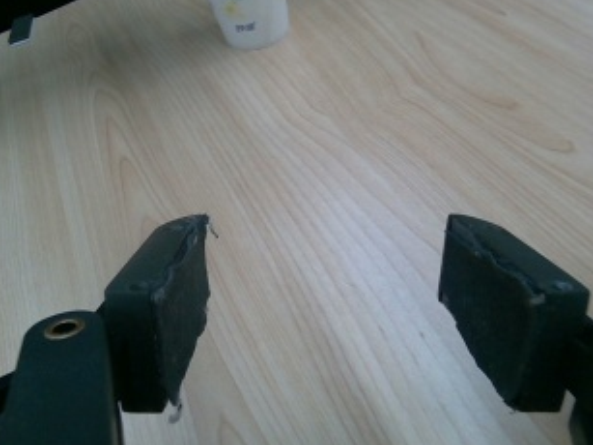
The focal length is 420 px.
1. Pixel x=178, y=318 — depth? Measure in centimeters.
Somewhere near 7.8 centimeters.
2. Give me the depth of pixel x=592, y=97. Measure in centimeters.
24.3 centimeters.
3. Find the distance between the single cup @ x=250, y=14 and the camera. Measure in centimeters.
About 30.1 centimeters from the camera.
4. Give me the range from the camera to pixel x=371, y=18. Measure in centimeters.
32.1 centimeters or so.
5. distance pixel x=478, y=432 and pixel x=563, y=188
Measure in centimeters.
About 12.9 centimeters, straight-line.
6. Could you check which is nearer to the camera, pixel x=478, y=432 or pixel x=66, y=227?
pixel x=478, y=432
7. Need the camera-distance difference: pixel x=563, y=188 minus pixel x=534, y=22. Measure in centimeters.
Approximately -7.3 centimeters.
